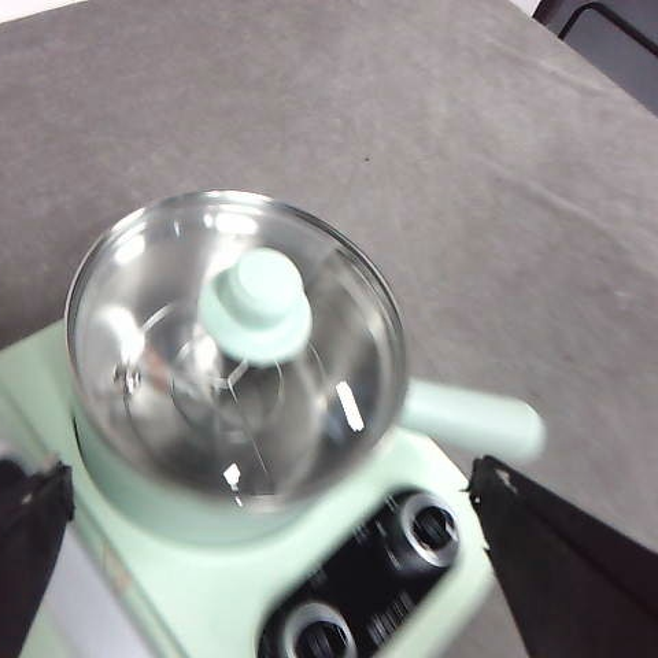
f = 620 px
lateral/vertical alignment correction for the mint-green small steamer at (141, 503)
A. 6 cm to the right / 10 cm down B. 6 cm to the right / 10 cm up C. 6 cm to the left / 10 cm down D. 6 cm to the left / 10 cm up
C.
